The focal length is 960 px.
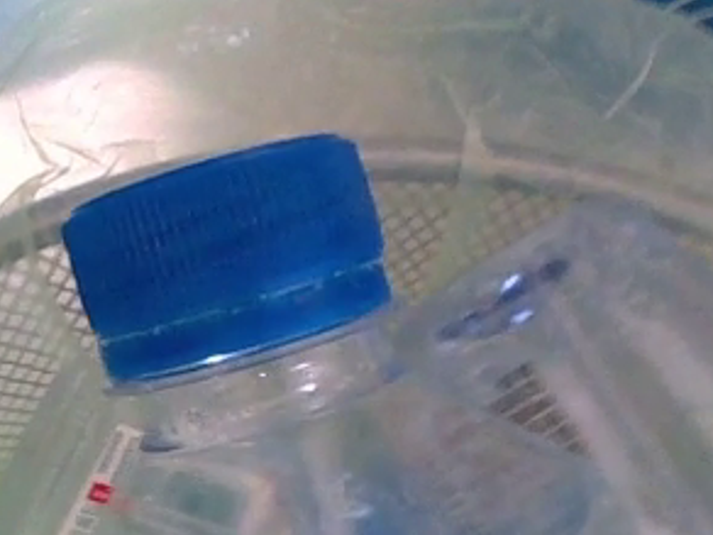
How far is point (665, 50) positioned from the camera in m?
0.160

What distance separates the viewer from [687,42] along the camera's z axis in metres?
0.161

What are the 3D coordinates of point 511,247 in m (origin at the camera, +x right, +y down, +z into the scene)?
(0.027, -0.003, 0.172)

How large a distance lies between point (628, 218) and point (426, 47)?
0.045 meters

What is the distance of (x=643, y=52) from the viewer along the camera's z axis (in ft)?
0.523

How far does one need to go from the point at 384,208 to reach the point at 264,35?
3.6 centimetres

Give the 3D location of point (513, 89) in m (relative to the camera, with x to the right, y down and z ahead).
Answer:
(0.024, -0.027, 0.157)

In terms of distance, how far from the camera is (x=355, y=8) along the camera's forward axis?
0.484 ft

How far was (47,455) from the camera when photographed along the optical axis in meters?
0.149

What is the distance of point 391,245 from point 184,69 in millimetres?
50

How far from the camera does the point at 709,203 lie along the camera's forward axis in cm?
16.3

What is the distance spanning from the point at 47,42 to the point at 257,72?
1.20 inches

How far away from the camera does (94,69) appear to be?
13.5 centimetres

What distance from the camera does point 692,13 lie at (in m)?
0.314

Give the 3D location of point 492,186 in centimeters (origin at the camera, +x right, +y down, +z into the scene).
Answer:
(2.2, -1.3, 16.4)

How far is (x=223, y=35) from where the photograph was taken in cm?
14.1

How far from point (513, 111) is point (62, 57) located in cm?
7.0
